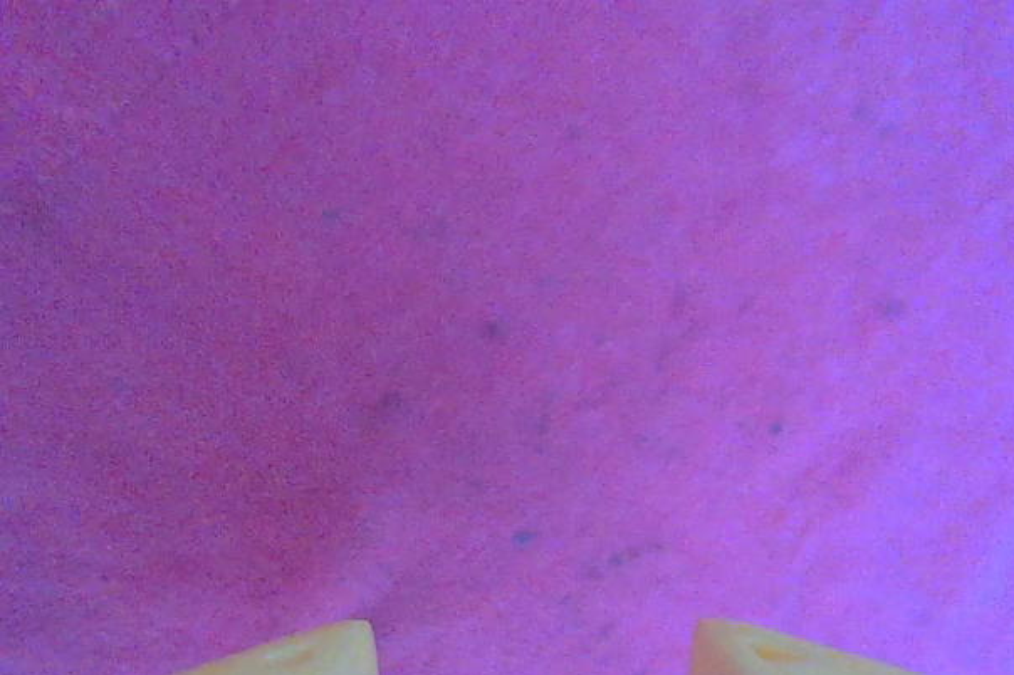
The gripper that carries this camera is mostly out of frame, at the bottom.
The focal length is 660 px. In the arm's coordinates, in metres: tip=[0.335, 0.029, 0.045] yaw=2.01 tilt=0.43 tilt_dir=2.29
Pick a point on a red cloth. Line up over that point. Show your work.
Red cloth: pixel (531, 336)
Where the gripper would land: (470, 559)
Error right in the picture ≈ 0.011 m
Error up in the picture ≈ 0.039 m
Picture right, in the arm's axes = (cos(yaw), sin(yaw)) = (cos(2.01), sin(2.01)) = (-0.425, 0.905)
Picture up, in the arm's axes = (-sin(yaw), cos(yaw)) = (-0.905, -0.425)
Move = error right * picture right + error up * picture up = 0.011 * (-0.425, 0.905) + 0.039 * (-0.905, -0.425) = (-0.040, -0.007) m
Target = tip + move = (0.335, 0.029) + (-0.040, -0.007) = (0.295, 0.022) m
Length of the move = sqrt((-0.040)^2 + (-0.007)^2) = 0.041 m
Lined up before the move (within 0.02 m)? 0.041 >= 0.02, so no
